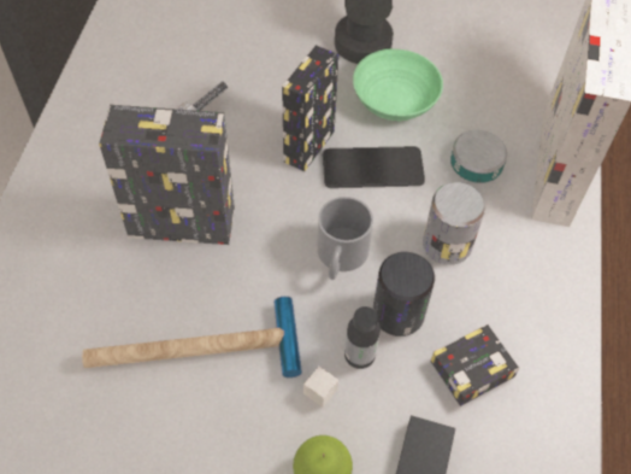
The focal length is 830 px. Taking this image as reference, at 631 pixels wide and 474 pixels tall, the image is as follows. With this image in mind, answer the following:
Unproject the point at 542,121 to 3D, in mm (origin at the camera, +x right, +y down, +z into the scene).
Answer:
(372, -189, 1356)

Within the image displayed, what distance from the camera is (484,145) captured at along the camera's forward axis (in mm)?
1286

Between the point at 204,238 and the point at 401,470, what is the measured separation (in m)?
0.433

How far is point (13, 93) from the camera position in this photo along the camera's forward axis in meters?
2.446

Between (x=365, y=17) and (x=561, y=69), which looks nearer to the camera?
(x=561, y=69)

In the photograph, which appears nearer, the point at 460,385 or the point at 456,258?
the point at 460,385

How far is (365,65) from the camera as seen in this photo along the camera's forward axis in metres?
1.368

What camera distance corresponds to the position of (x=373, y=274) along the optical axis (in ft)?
3.930

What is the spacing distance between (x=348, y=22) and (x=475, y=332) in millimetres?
584

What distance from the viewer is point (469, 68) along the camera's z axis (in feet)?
4.668

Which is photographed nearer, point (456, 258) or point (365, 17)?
point (456, 258)

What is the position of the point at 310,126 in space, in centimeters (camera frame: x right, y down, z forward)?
(-0.8, -16.3, 122.0)

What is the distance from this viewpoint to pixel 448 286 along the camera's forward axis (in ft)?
3.902

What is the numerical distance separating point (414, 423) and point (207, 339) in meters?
0.292

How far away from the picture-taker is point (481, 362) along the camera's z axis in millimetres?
1093

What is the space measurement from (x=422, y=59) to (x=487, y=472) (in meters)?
0.672

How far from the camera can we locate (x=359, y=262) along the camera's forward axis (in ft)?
3.905
